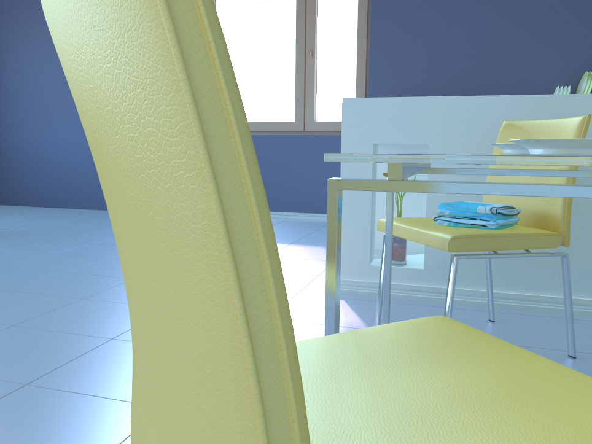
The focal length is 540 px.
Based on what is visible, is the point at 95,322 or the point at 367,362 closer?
the point at 367,362

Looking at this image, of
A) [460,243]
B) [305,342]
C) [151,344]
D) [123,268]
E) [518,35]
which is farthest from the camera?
[518,35]

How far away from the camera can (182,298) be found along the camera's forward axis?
24 cm

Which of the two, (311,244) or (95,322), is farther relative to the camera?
(311,244)

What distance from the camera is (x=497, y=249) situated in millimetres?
1439

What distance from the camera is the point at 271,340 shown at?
0.70 ft

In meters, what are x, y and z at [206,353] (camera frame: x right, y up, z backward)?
(-0.04, -0.06, -0.24)

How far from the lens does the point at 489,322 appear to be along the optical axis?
1917mm

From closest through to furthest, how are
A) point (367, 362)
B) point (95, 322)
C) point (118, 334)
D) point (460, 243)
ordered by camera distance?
point (367, 362)
point (460, 243)
point (118, 334)
point (95, 322)

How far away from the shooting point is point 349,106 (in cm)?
217

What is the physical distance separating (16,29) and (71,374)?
4.86m

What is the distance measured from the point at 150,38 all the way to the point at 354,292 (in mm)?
2101

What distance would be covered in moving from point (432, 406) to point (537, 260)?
5.74 ft

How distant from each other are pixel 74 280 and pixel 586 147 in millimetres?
2258

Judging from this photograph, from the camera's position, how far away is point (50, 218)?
4.56m

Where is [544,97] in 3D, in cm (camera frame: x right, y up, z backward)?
(89, 45, -196)

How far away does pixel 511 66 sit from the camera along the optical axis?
3.98 meters

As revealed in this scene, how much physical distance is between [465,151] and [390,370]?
65.6 inches

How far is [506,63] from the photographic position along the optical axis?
157 inches

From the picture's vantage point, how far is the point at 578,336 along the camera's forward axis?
5.85 feet

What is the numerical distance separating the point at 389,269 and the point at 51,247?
8.23ft

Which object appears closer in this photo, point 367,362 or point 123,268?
point 123,268

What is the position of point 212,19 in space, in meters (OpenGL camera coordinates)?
(-0.03, 0.07, -0.20)
